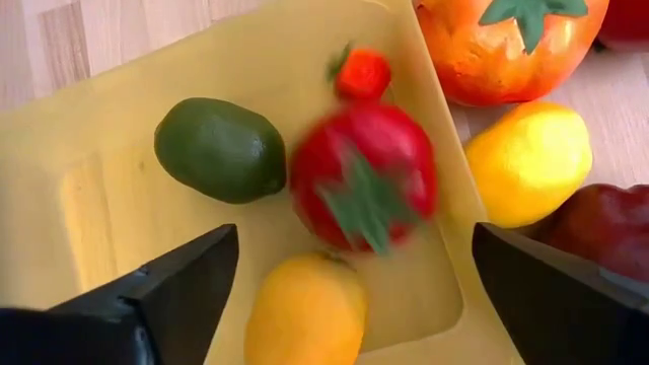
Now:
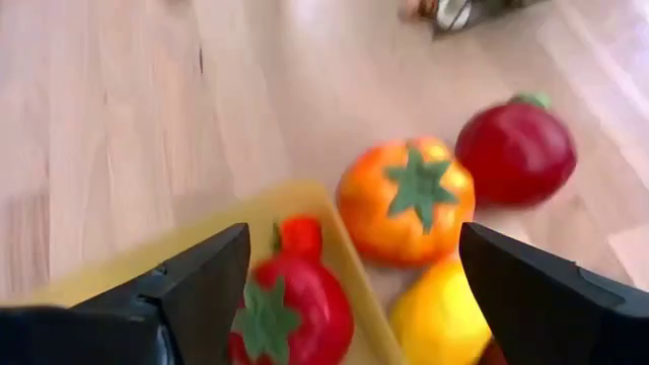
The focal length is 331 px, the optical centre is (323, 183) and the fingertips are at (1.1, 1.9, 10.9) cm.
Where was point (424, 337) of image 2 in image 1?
[497, 179]
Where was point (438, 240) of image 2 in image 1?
[541, 66]
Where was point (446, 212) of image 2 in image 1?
[563, 26]
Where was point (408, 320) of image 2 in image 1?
[479, 161]
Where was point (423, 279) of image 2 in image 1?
[505, 120]
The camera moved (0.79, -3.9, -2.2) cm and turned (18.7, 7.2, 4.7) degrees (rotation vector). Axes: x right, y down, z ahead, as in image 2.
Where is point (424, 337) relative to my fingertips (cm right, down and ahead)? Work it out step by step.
Same point in image 1: (497, 179)
Lens distortion: small
Without the rotation = (497, 179) rotated by (-18.7, -7.2, -4.7) degrees = (456, 275)
Parallax in y = 275 - 337 = -62 px
Pixels from centre = 275 - 183 = 92 px
Depth = (focal length × move down - pixels from centre × move ahead) / parallax = (331 × (-3.9) - 92 × (-2.2)) / (-62) = (-1290.9 - (-202.4)) / (-62) = -1088.5 / (-62) = 17.6 cm
Right of the camera = (x - centre x) × depth / focal length = (424 - 323) × 17.6 / 331 = 5.4 cm
Down from the camera = (y - centre y) × depth / focal length = (337 - 183) × 17.6 / 331 = 8.2 cm
Offset = (right, down, depth) - fingertips = (5.4, 8.2, 17.6) - (1.1, 1.9, 10.9) = (4.3, 6.3, 6.7) cm
Would the fingertips close on that exact spot? no
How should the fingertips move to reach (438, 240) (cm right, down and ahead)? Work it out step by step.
Same point in image 1: (541, 66)
Lens distortion: small
Without the rotation = (541, 66) rotated by (-18.7, -7.2, -4.7) degrees = (470, 169)
Parallax in y = 169 - 240 = -71 px
Pixels from centre = 169 - 183 = -14 px
Depth = (focal length × move down - pixels from centre × move ahead) / parallax = (331 × (-3.9) - (-14) × (-2.2)) / (-71) = (-1290.9 - 30.8) / (-71) = -1321.7 / (-71) = 18.6 cm
Right of the camera = (x - centre x) × depth / focal length = (438 - 323) × 18.6 / 331 = 6.5 cm
Down from the camera = (y - centre y) × depth / focal length = (240 - 183) × 18.6 / 331 = 3.2 cm
Offset = (right, down, depth) - fingertips = (6.5, 3.2, 18.6) - (1.1, 1.9, 10.9) = (5.4, 1.3, 7.7) cm
Would the fingertips close on that exact spot? no
